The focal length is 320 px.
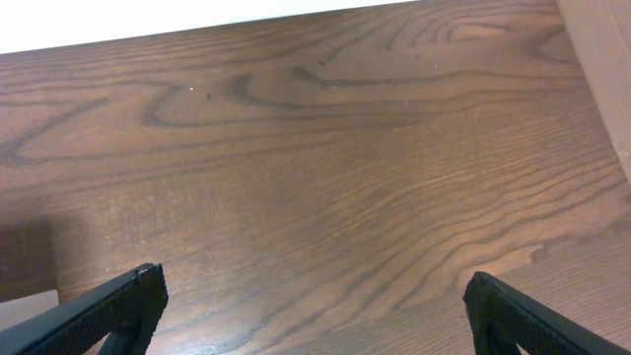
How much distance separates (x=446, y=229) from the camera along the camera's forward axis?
0.362 meters

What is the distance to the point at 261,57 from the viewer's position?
1.189ft

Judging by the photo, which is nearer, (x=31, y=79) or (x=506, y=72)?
(x=31, y=79)

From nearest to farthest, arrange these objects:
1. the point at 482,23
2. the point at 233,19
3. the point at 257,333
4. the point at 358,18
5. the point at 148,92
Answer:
the point at 257,333, the point at 148,92, the point at 233,19, the point at 358,18, the point at 482,23

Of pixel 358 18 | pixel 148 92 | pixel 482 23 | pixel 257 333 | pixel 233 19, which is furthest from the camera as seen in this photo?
pixel 482 23

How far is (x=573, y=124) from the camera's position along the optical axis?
416mm

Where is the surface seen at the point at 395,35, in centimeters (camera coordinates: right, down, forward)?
(10.4, -17.6, 39.7)

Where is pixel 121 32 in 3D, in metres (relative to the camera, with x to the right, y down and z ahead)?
(-0.204, -0.154, 0.339)

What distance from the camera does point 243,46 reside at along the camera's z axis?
361 mm

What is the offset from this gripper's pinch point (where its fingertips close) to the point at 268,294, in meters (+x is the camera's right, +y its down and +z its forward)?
(-0.044, 0.083, 0.224)

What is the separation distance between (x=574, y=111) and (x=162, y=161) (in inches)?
20.27

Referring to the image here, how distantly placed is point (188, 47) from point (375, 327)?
1.182 feet

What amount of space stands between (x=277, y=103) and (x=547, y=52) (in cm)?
37.7

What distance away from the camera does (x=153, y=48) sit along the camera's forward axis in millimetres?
344

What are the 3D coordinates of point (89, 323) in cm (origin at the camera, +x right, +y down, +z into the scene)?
(-4.8, 3.2, 6.8)

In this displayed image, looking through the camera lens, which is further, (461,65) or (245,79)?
(461,65)

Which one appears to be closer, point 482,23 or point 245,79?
point 245,79

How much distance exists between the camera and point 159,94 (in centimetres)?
33.7

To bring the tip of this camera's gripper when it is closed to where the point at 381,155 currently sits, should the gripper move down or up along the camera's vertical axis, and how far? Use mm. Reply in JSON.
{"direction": "up", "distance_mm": 59}

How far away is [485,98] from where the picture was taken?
0.402 metres

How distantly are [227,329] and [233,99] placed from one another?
0.775 feet

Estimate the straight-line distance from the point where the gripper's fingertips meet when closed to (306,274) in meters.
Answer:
0.243

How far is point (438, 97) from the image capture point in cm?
39.1

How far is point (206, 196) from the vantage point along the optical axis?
0.327 metres

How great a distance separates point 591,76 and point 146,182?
1.883ft

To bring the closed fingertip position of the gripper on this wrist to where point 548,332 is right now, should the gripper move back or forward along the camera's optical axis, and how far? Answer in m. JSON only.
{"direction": "back", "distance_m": 0.033}

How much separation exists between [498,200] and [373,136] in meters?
0.170
